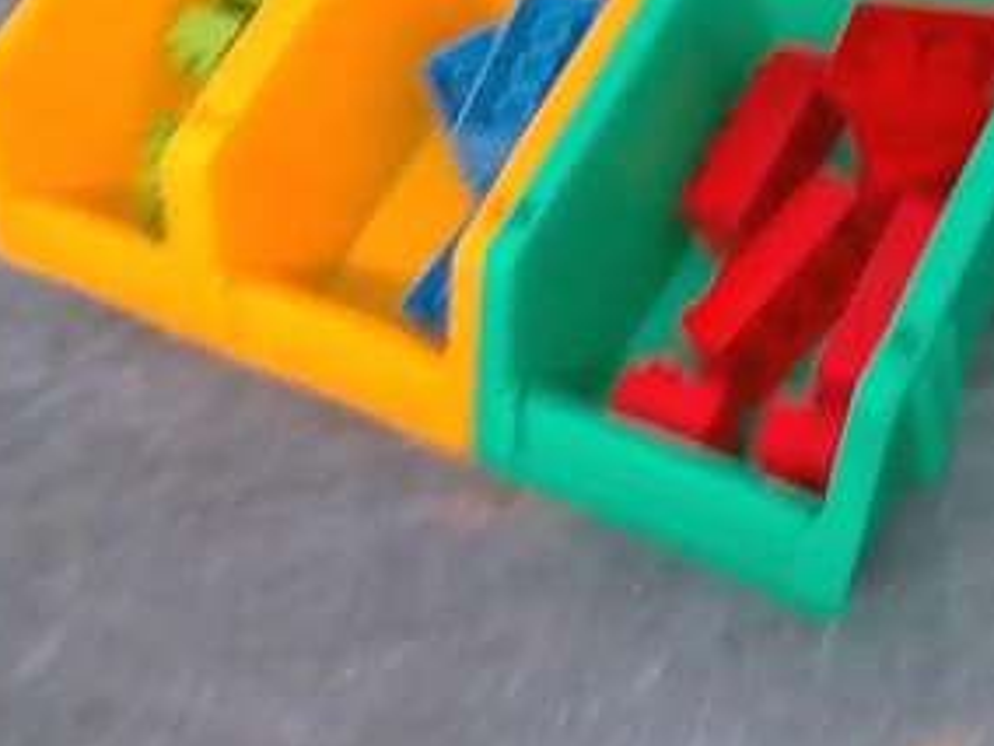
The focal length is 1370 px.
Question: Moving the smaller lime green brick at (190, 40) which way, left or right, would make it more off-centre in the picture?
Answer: Left.

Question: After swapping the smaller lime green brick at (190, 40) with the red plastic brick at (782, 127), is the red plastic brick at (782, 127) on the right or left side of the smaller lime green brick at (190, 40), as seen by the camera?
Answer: Left.

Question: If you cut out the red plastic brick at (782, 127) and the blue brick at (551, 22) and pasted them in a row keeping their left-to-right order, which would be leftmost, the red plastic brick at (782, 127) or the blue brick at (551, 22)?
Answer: The blue brick.

